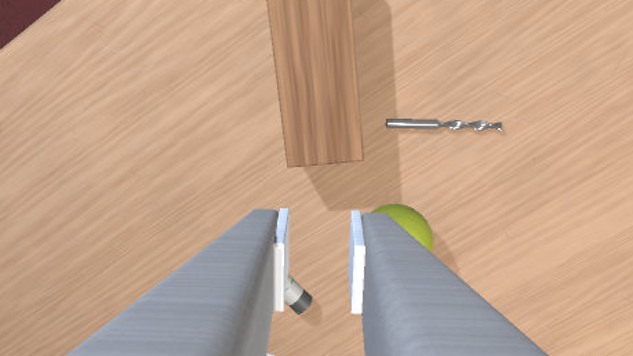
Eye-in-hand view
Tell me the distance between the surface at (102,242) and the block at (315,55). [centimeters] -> 23.8
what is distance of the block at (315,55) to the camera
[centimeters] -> 37.6
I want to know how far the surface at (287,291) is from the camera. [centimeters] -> 47.3
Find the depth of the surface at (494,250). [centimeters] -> 47.8
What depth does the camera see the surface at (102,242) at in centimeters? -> 47.9
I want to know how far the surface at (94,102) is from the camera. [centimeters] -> 43.8
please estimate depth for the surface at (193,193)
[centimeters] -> 46.3
